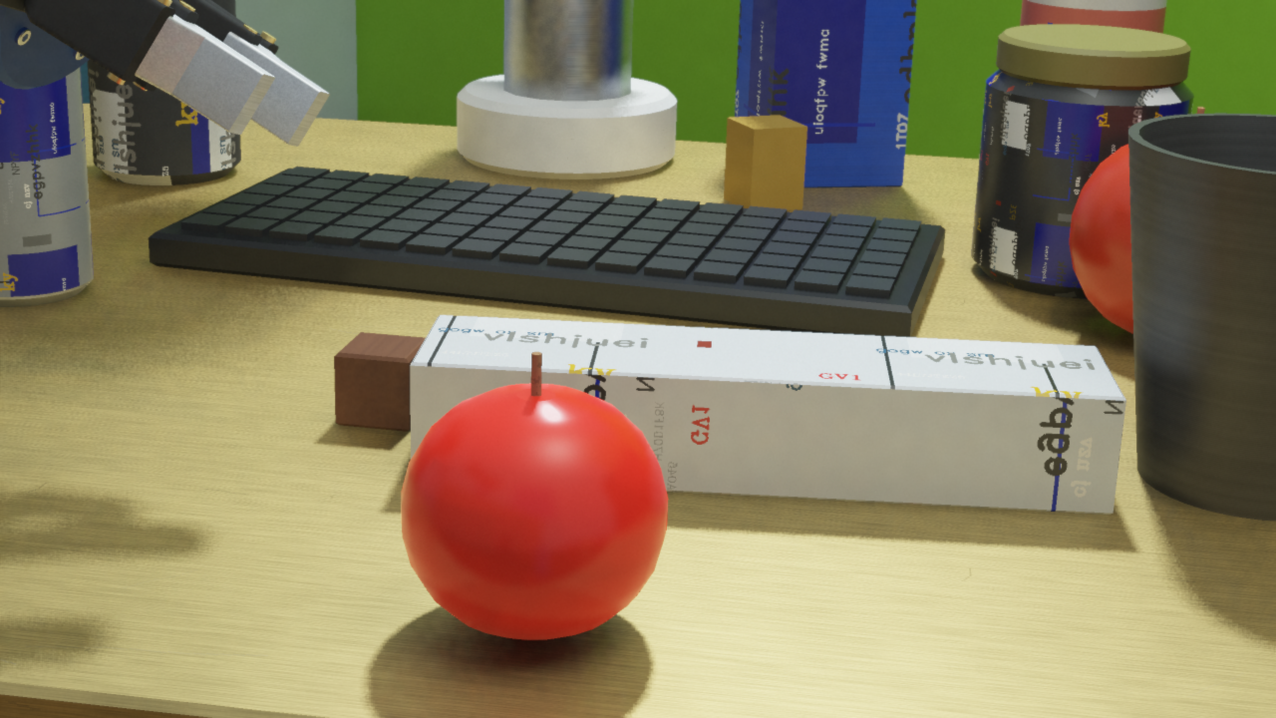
Taking depth into account, the keyboard at (568, 250) and the jar at (1061, 138) are 19.4 centimetres apart.
The block at (375, 381) is at a depth of 56.6 centimetres.
From the lens, the keyboard at (568, 250) is about 71.5 centimetres away.
The depth of the jar at (1061, 138) is 71.3 centimetres.
Between point (388, 217) and the box at (814, 408), the one lying at greater depth is point (388, 217).
The vector from the block at (375, 381) to point (771, 321) has a length of 17.3 centimetres.
